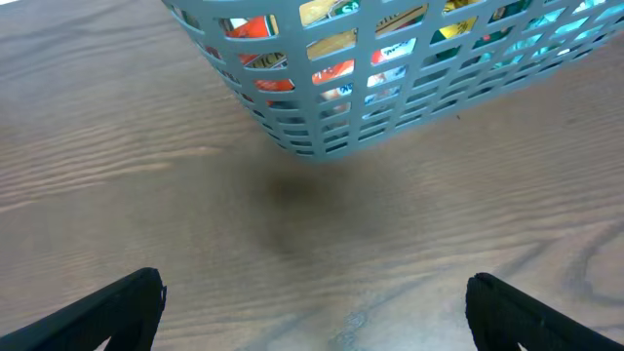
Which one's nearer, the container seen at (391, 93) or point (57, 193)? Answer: the container seen at (391, 93)
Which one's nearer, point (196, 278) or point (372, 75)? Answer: point (372, 75)
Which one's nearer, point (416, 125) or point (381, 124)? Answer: point (381, 124)
